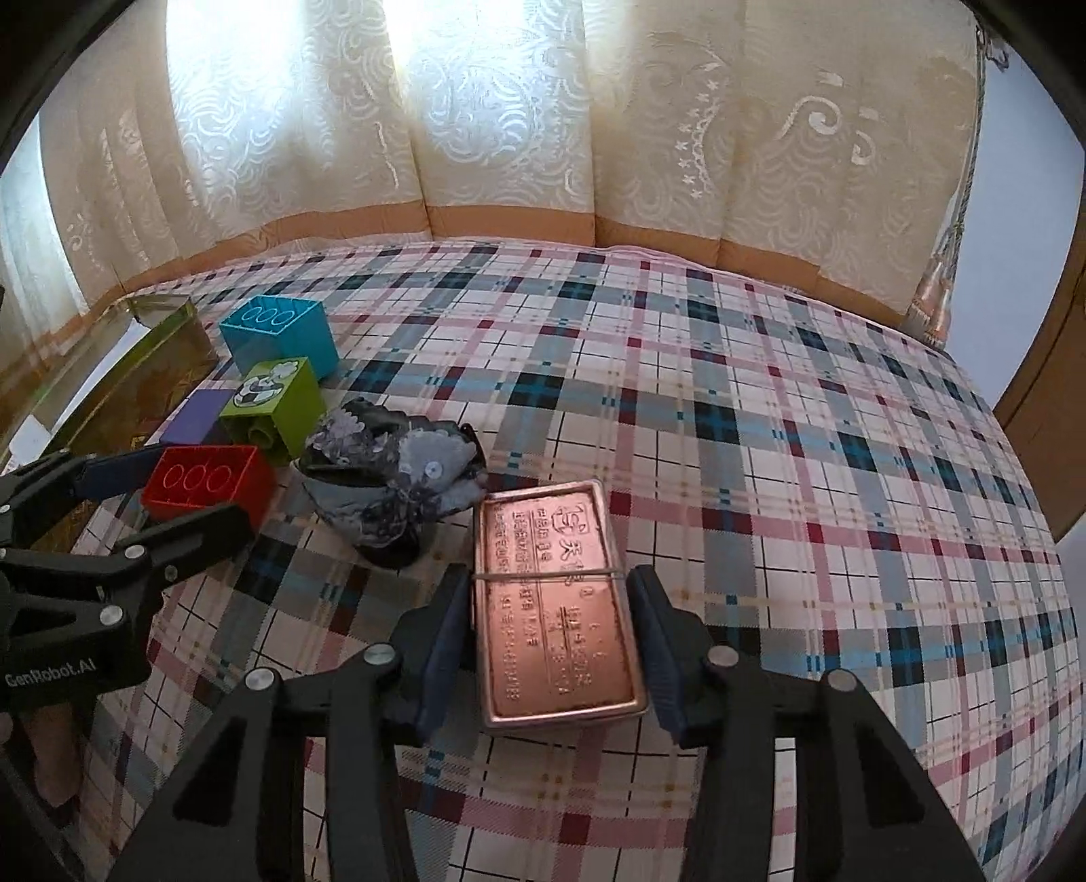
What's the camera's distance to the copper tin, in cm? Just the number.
10.6
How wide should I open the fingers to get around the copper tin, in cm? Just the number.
4.1
